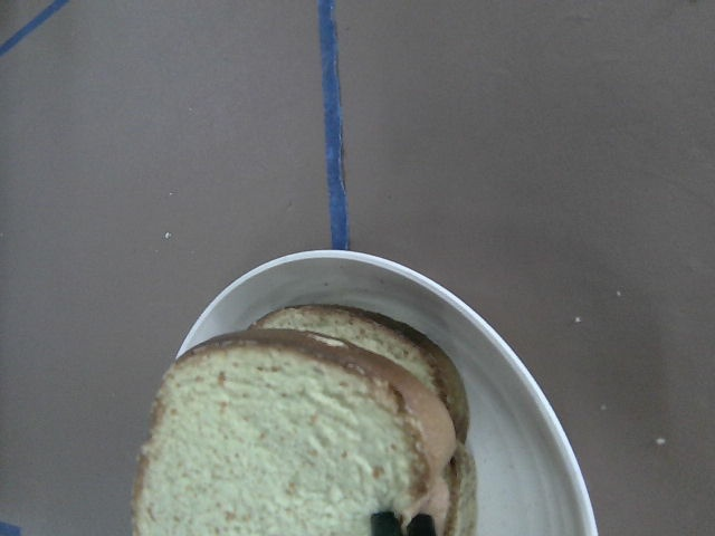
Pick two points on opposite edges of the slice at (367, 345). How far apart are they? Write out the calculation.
Real span ≈ 7.4 cm
Opposite edges: (296, 306), (466, 400)
Span in pixels = √((466 − 296)² + (400 − 306)²) = 194 px
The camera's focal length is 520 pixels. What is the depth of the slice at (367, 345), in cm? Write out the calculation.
Distance from the camera = focal length × real span / span in pixels = 520 × 7.4 / 194 = 19.8 cm
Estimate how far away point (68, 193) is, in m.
0.391
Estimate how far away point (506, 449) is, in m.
0.193
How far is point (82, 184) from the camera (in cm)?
38.0
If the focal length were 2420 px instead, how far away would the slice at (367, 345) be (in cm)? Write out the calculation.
Distance from the camera = focal length × real span / span in pixels = 2420 × 7.4 / 194 = 92.3 cm
